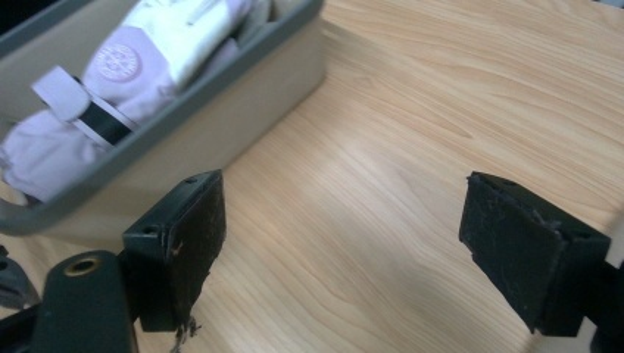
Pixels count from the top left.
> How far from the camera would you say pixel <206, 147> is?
23.1 cm.
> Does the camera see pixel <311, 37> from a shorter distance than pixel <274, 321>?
No.
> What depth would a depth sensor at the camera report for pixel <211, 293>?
22.0 cm.
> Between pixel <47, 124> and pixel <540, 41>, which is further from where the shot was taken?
Pixel <540, 41>.
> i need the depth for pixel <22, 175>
22.2 cm.
